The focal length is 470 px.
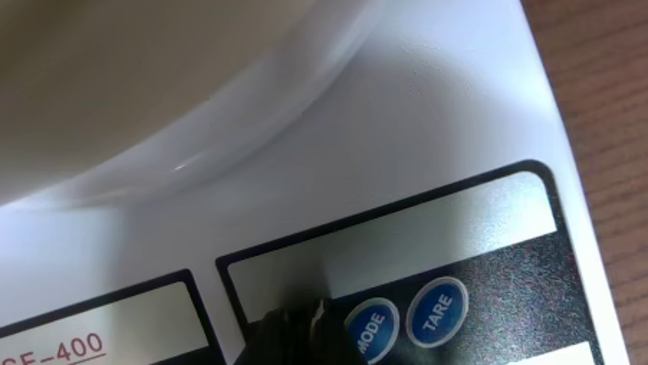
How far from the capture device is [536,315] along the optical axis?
95mm

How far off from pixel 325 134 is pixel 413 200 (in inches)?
0.84

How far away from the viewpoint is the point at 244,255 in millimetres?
93

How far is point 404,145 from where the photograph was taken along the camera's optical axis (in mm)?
91

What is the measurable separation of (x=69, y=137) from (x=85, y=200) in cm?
1.3

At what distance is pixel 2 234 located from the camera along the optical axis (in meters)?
0.093

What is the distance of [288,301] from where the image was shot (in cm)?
9.5

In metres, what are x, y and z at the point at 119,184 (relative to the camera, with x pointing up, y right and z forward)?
(0.000, -0.041, 0.092)

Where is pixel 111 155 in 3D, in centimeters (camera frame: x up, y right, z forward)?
(0.5, -4.2, 9.0)

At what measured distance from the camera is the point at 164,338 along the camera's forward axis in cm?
9.5

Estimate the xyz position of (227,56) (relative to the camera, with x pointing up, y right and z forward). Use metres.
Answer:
(0.024, -0.019, 0.089)

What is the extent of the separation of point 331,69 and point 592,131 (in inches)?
2.61

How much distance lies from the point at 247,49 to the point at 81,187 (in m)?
0.043

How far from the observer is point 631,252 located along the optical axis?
11.1cm

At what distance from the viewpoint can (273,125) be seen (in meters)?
0.091

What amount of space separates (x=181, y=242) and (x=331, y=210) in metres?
0.031

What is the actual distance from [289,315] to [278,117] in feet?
0.130

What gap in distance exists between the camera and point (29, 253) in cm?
9.3
